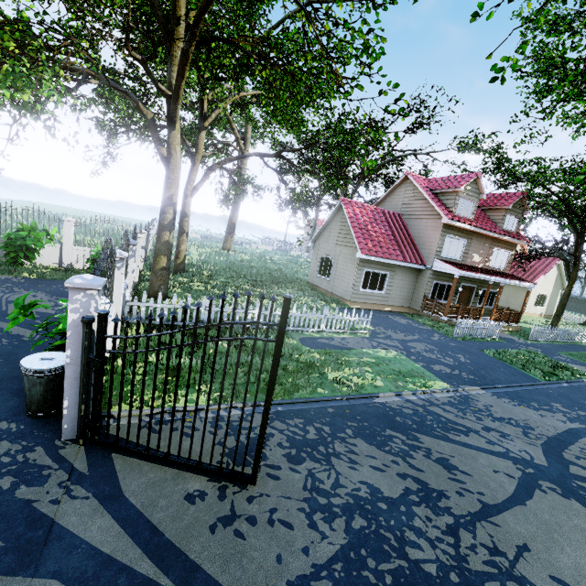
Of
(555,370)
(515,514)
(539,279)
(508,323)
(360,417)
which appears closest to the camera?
(515,514)

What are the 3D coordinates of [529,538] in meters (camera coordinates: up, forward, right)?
(-3.68, 4.39, 3.55)

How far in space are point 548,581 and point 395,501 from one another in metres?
1.96

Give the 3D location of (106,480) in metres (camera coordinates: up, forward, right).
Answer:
(-2.59, 4.05, -2.58)

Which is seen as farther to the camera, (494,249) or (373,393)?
(494,249)

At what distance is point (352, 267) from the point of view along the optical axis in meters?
18.0

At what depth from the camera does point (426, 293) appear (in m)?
19.2

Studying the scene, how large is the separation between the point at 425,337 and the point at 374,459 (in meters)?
10.5

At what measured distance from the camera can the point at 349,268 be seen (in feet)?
60.3

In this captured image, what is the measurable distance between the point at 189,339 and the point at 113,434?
4.22m

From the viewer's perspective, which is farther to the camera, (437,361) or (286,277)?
(286,277)

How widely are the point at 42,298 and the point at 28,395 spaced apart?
23.9 feet

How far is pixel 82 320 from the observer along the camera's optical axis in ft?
13.6

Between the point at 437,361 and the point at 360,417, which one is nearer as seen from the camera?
the point at 360,417

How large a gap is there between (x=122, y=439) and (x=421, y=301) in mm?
18400

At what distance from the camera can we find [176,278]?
15953 millimetres

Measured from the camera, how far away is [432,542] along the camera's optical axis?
404 cm

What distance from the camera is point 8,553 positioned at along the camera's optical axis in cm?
304

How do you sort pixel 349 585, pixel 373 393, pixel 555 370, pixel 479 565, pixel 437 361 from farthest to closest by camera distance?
pixel 555 370 > pixel 437 361 > pixel 373 393 > pixel 479 565 > pixel 349 585

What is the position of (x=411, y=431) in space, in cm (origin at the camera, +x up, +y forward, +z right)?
(-311, 658, 266)

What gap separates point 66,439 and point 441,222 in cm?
1973

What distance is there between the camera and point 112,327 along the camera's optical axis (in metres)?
7.23

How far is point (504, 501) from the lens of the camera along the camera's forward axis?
5031mm
